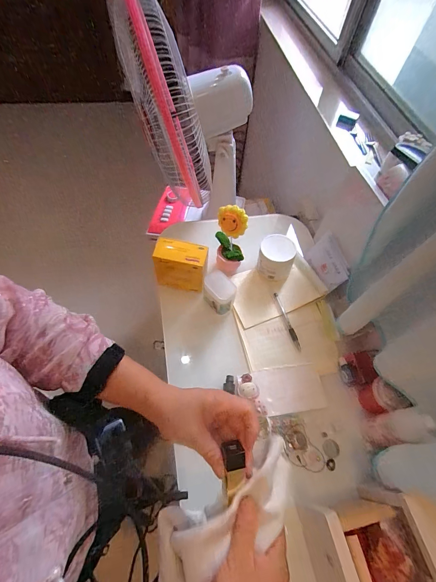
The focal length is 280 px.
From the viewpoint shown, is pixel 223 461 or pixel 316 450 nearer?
pixel 223 461

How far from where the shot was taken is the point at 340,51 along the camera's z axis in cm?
83.4

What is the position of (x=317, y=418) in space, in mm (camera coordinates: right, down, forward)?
(178, 227, 499)

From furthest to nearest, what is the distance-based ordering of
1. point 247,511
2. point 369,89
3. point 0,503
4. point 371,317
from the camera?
point 369,89, point 371,317, point 247,511, point 0,503

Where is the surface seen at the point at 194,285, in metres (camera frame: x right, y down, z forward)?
(-0.050, -0.012, 0.595)

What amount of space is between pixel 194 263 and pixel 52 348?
0.290m

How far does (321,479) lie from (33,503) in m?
0.404

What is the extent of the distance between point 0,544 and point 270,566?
23.2 centimetres

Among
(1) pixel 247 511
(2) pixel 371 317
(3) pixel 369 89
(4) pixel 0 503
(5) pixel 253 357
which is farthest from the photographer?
(3) pixel 369 89

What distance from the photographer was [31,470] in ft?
0.822

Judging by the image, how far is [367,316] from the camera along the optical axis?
17.71 inches

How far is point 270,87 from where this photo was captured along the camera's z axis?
1.019 metres

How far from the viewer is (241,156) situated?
4.448ft

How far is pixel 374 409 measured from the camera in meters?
0.492

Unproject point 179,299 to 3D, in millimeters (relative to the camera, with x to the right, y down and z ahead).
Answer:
(-85, 19, 622)

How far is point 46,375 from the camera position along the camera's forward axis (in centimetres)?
30.8

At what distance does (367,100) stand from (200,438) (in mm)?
1184

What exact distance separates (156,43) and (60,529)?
0.687 m

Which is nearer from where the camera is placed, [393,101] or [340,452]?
[340,452]

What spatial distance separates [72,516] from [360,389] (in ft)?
1.559

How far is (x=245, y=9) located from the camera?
3.669 ft

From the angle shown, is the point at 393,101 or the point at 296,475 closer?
the point at 296,475

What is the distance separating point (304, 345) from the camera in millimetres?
568
